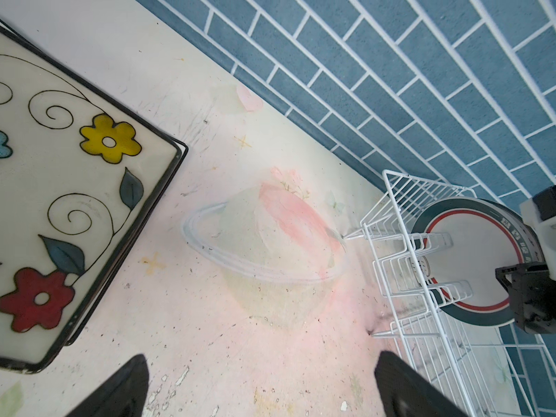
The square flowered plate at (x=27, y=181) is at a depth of 6.8 inches.
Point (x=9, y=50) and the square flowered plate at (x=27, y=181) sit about 4.7 inches from each other.
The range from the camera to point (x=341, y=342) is 12.9 inches.
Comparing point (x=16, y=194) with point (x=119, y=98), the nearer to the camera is point (x=16, y=194).
